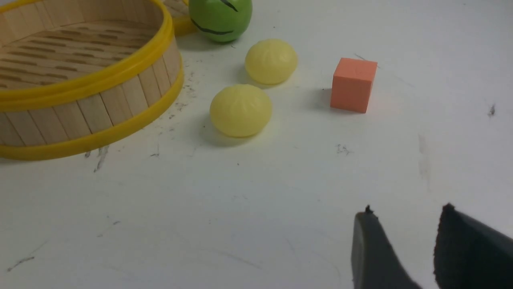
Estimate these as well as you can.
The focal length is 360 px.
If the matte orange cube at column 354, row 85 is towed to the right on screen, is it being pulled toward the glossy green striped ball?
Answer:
no
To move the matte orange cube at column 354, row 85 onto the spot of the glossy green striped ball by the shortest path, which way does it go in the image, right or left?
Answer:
left
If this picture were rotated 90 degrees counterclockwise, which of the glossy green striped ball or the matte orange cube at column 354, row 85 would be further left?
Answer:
the glossy green striped ball
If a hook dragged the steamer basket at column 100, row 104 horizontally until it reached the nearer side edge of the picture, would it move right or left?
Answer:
left
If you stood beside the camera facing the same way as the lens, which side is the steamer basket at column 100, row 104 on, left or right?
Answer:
left
